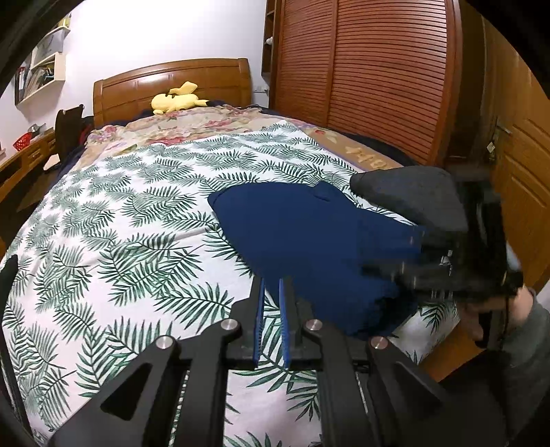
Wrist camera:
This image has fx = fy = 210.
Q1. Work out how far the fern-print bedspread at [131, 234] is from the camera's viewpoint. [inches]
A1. 13.7

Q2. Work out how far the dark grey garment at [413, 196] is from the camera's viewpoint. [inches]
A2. 15.0

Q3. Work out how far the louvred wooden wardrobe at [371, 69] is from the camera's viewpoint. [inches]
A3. 27.2

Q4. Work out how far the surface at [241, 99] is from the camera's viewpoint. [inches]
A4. 66.5

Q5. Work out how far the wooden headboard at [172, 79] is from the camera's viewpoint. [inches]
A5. 51.7

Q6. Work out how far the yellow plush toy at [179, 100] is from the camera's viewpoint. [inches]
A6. 51.7

